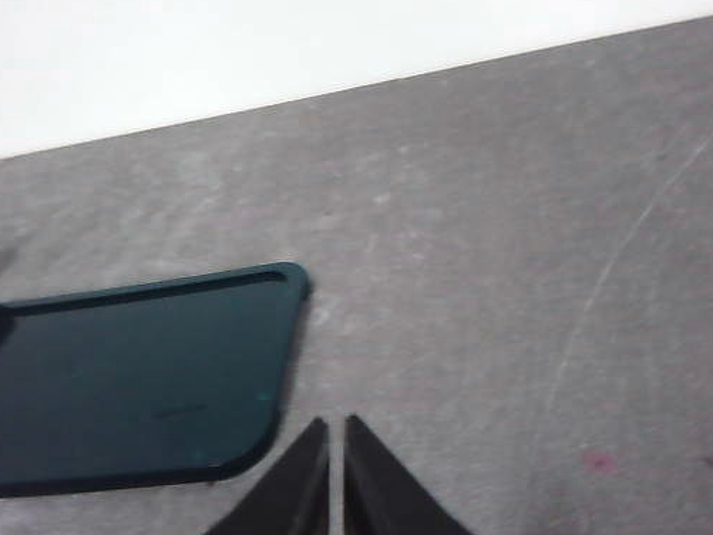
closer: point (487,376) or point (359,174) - point (487,376)
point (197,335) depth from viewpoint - 36.7 cm
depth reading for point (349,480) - 10.1 cm
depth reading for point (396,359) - 31.6 cm
